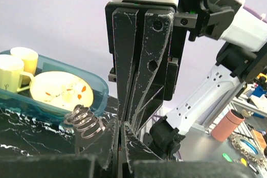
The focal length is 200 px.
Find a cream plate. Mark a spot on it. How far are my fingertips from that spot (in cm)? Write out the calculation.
Where the fingertips would meet: at (121, 126), depth ≈ 14.9 cm
Cream plate: at (60, 88), depth ≈ 66.7 cm
Ahead = object depth − fingertip depth = 66.7 − 14.9 = 51.8 cm
Right of the fingertips ≈ -21.0 cm
Down from the fingertips ≈ -6.1 cm
Total distance = √(ahead² + right² + down²) = √(51.8² + (-21.0)² + (-6.1)²) = 56.2 cm
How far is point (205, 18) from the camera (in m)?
0.26
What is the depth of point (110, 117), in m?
0.70
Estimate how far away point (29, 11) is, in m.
0.74
